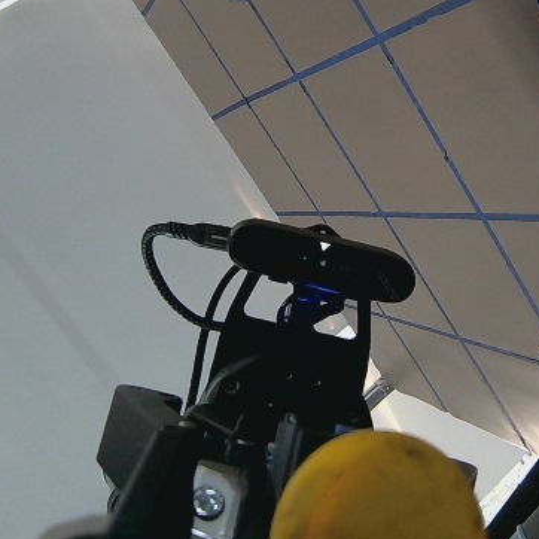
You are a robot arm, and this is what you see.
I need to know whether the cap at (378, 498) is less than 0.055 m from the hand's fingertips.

yes

